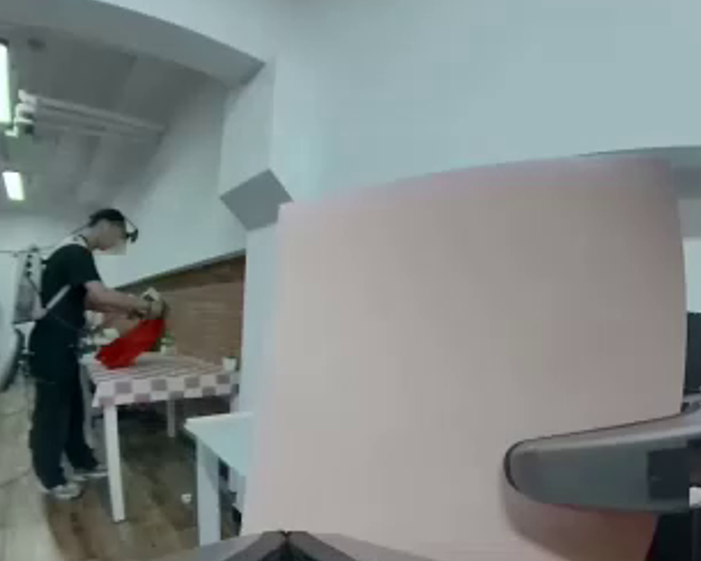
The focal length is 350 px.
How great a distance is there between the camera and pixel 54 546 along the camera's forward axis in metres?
0.906

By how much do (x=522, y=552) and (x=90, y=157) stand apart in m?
5.179

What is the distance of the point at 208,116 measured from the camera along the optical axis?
227.8 centimetres

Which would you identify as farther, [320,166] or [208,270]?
[208,270]

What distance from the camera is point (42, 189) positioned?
4.246 meters

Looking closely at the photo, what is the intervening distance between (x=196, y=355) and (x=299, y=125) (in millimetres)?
1725

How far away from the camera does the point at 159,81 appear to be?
2622 millimetres

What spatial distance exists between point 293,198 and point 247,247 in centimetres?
40.8

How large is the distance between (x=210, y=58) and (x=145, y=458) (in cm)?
245.0

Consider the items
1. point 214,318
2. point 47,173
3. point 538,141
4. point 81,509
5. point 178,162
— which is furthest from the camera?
point 47,173

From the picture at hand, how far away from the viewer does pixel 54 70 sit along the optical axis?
2.310 meters

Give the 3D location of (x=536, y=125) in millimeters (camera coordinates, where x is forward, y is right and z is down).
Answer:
(833, 460, -392)

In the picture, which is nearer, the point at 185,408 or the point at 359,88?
the point at 359,88

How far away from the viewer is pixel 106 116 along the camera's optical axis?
2.678 metres

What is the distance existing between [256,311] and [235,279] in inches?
23.94

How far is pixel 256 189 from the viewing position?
1375 millimetres

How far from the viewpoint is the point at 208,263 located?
210.4 centimetres

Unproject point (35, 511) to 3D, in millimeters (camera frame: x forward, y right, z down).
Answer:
(1091, -1641, 1155)

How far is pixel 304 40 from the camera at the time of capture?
150.9cm

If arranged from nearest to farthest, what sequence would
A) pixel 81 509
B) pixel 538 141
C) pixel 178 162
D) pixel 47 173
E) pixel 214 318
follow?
pixel 538 141 < pixel 81 509 < pixel 214 318 < pixel 178 162 < pixel 47 173

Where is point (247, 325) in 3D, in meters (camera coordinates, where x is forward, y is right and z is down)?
(1.529, -0.469, 0.197)

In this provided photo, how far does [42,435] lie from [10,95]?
2.702 m
